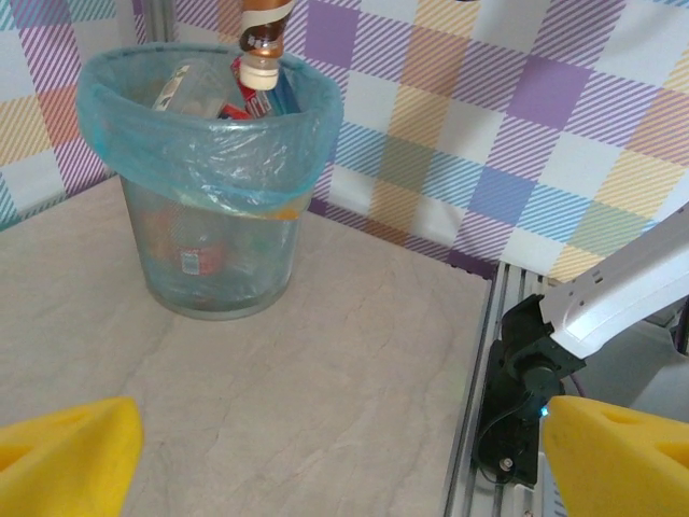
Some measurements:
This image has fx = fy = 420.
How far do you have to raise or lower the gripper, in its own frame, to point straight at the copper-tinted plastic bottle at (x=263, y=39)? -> 3 inches up
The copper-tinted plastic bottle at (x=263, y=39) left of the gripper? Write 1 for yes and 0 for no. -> 1
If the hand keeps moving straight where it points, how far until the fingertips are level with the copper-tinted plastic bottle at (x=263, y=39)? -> 14 inches
